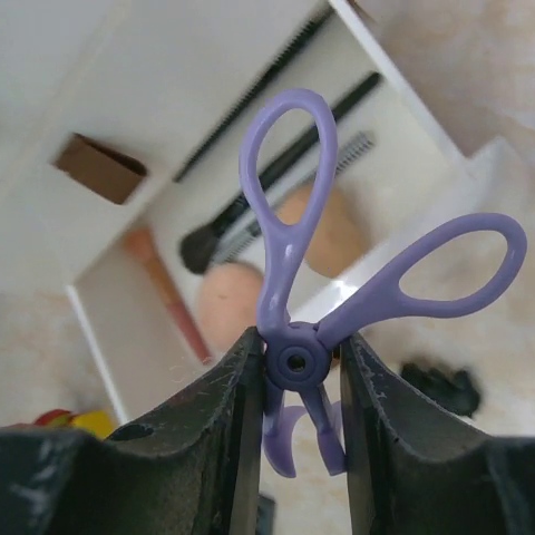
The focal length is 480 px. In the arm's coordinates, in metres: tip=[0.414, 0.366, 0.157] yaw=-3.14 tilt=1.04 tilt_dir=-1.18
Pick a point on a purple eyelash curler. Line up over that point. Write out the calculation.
Purple eyelash curler: pixel (300, 342)
Where the gripper would land: (442, 321)
Gap right in the image ≈ 0.007 m (measured parallel to the ground, though from here the point appears left of the landing spot)
Gap up in the image ≈ 0.000 m
Image right, in the arm's axes = (cos(yaw), sin(yaw)) = (cos(-3.14), sin(-3.14)) = (-1.000, -0.002)
Image up, in the arm's axes = (-sin(yaw), cos(yaw)) = (0.002, -1.000)
Move = gap right × image right + gap up × image up = 0.007 × (-1.000, -0.002) + 0.000 × (0.002, -1.000) = (-0.007, 0.000) m
Goal = tip + move = (0.414, 0.366) + (-0.007, 0.000) = (0.407, 0.366) m
Distance to move = √((-0.007)² + 0.000²) = 0.007 m
Lined up to begin with (within 0.02 m)? 0.007 < 0.02, so yes
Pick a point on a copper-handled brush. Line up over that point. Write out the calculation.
Copper-handled brush: pixel (139, 242)
Where the gripper would land: (442, 321)
Gap right in the image ≈ -0.221 m
Gap up in the image ≈ 0.053 m
Image right, in the arm's axes = (cos(yaw), sin(yaw)) = (cos(-3.14), sin(-3.14)) = (-1.000, -0.002)
Image up, in the arm's axes = (-sin(yaw), cos(yaw)) = (0.002, -1.000)
Move = gap right × image right + gap up × image up = -0.221 × (-1.000, -0.002) + 0.053 × (0.002, -1.000) = (0.221, -0.053) m
Goal = tip + move = (0.414, 0.366) + (0.221, -0.053) = (0.635, 0.313) m
Distance to move = √(0.221² + (-0.053)²) = 0.227 m
Lined up to begin with (within 0.02 m)? 0.227 ≥ 0.02, so no
